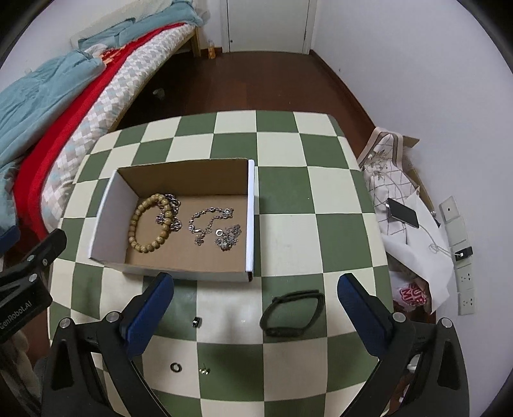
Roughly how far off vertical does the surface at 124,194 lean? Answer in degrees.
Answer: 1
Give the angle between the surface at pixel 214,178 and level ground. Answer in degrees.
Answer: 86
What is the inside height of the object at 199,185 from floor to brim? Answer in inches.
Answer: 2.8
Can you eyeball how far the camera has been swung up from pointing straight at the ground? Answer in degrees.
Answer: 27
